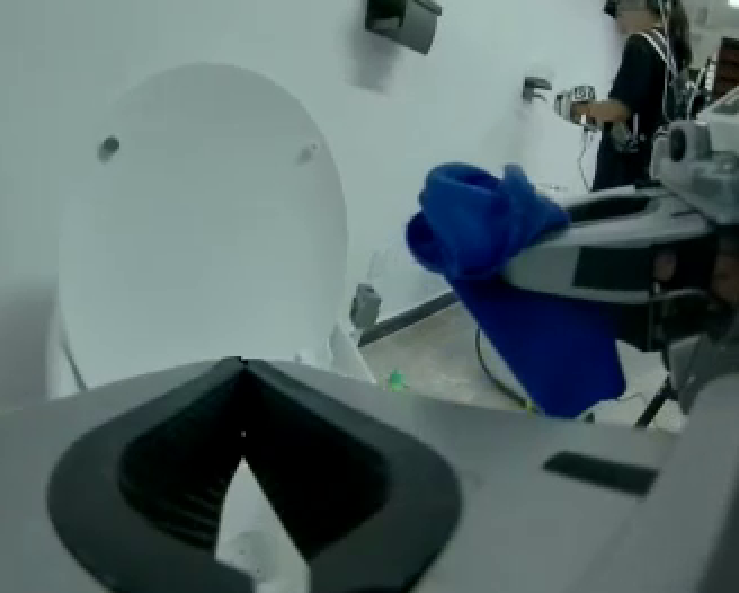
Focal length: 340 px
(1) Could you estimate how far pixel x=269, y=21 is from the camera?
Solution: 485 millimeters
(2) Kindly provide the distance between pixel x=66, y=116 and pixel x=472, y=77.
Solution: 1203 millimeters
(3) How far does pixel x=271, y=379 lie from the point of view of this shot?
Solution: 102 millimeters
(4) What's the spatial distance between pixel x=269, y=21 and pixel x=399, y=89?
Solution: 432 millimeters
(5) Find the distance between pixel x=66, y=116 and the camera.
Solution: 323 millimeters
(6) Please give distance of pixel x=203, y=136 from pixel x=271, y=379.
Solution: 294 millimeters
